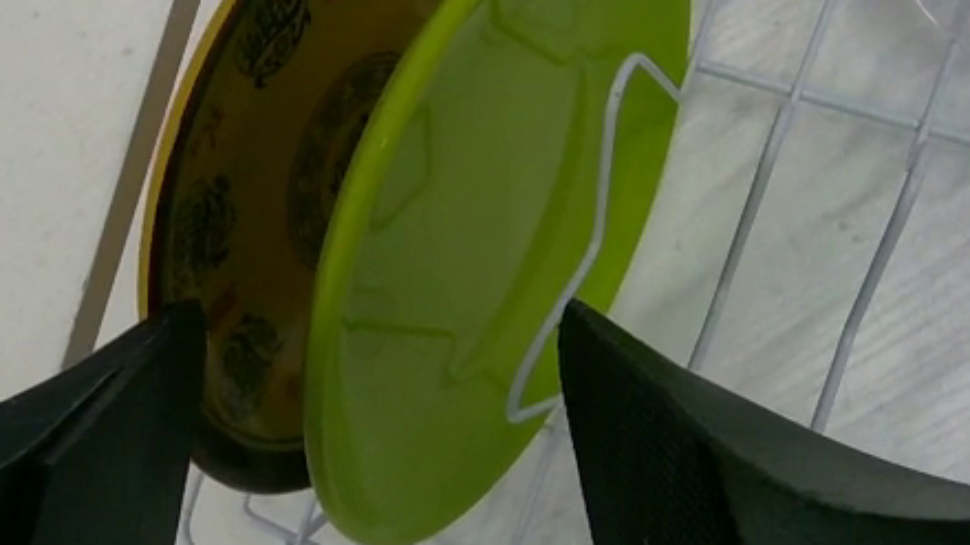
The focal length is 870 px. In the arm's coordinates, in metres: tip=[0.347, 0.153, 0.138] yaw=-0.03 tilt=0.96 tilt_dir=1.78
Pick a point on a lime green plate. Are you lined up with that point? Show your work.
Lime green plate: pixel (459, 234)
Spot straight below the gripper: (377, 307)
Offset right in the picture: about 0.011 m
Offset up in the picture: about 0.012 m
Picture right, in the arm's axes = (cos(yaw), sin(yaw)) = (cos(-0.03), sin(-0.03)) = (1.000, -0.030)
Picture up, in the arm's axes = (-sin(yaw), cos(yaw)) = (0.030, 1.000)
Move = offset right * picture right + offset up * picture up = 0.011 * (1.000, -0.030) + 0.012 * (0.030, 1.000) = (0.011, 0.012) m
Target = tip + move = (0.347, 0.153) + (0.011, 0.012) = (0.358, 0.165) m
Length of the move = sqrt(0.011^2 + 0.012^2) = 0.016 m
Lined up (within 0.02 m)? 0.016 < 0.02, so yes
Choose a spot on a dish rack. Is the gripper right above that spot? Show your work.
Dish rack: pixel (856, 254)
Spot straight below the gripper: (377, 307)
Offset right in the picture: about 0.097 m
Offset up in the picture: about 0.008 m
Picture right, in the arm's axes = (cos(yaw), sin(yaw)) = (cos(-0.03), sin(-0.03)) = (1.000, -0.030)
Picture up, in the arm's axes = (-sin(yaw), cos(yaw)) = (0.030, 1.000)
Move = offset right * picture right + offset up * picture up = 0.097 * (1.000, -0.030) + 0.008 * (0.030, 1.000) = (0.097, 0.005) m
Target = tip + move = (0.347, 0.153) + (0.097, 0.005) = (0.444, 0.158) m
Length of the move = sqrt(0.097^2 + 0.005^2) = 0.097 m
Lined up (within 0.02 m)? 0.097 >= 0.02, so no
